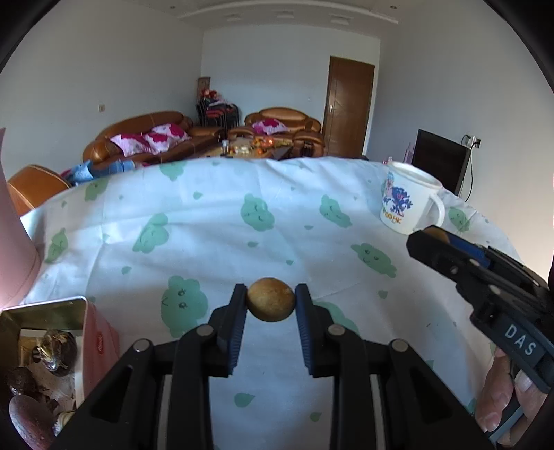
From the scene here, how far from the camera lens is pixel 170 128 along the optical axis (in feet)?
7.985

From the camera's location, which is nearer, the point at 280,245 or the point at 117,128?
the point at 280,245

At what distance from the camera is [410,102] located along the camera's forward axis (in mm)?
1984

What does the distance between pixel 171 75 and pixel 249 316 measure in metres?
4.073

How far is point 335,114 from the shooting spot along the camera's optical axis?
3618mm

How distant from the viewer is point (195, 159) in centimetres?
30.3

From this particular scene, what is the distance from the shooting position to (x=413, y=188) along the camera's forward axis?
0.256m

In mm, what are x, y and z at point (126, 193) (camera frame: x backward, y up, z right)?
(-249, 48, -217)

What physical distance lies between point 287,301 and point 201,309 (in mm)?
97

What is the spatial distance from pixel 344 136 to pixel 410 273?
4.189m

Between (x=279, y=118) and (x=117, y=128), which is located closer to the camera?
(x=117, y=128)

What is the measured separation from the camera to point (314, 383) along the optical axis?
11.8cm

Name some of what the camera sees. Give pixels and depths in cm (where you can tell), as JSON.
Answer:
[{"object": "open pink tin", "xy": [52, 350]}, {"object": "small round brown fruit", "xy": [271, 304], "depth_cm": 10.1}]

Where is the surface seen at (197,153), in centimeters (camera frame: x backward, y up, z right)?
(-248.6, 93.3, -101.8)

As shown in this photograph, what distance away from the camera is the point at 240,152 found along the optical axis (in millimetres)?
1794

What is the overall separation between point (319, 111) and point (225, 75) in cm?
203.2

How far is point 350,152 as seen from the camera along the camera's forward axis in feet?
12.948

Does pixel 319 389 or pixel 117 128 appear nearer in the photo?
pixel 319 389
